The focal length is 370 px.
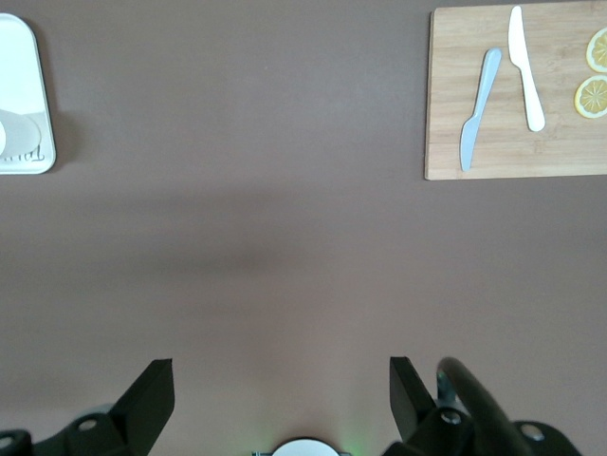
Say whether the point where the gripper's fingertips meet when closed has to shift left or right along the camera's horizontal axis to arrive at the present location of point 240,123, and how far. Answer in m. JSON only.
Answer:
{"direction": "left", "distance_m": 0.088}

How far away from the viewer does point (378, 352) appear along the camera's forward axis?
0.648m

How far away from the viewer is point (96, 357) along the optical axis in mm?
649

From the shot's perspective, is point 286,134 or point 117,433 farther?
point 286,134

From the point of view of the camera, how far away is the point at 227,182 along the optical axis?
57.7 cm

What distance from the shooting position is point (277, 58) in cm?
53.5

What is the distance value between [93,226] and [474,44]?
25.44 inches

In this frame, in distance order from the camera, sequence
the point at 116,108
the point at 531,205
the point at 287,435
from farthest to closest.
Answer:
the point at 287,435, the point at 531,205, the point at 116,108

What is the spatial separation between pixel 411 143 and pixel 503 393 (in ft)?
1.604

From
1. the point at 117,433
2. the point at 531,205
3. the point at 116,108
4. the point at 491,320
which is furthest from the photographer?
the point at 491,320

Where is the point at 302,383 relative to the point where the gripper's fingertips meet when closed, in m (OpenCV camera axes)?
(0.004, 0.218, 0.498)

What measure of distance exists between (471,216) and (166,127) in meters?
0.500

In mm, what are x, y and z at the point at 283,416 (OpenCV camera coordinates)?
(-42, 347, 679)

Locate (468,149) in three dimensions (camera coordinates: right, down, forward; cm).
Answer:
(24.6, -12.1, 55.4)

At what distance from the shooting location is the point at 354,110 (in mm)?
553

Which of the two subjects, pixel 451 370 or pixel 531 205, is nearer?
pixel 451 370

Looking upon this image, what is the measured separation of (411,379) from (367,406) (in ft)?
2.024

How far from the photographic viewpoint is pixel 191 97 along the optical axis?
1.795 feet

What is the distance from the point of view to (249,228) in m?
0.594

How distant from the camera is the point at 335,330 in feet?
2.091

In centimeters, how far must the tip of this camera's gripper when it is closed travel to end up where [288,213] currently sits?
43.4

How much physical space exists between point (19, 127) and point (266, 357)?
1.758ft

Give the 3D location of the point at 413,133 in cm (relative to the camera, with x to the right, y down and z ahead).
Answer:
(16.6, -14.7, 56.0)

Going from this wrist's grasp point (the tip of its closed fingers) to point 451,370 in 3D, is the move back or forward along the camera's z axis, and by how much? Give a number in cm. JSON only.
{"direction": "back", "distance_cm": 4.3}

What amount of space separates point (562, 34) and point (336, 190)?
1.276ft

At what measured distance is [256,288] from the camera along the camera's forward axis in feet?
2.030

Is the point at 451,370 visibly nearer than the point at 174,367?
Yes
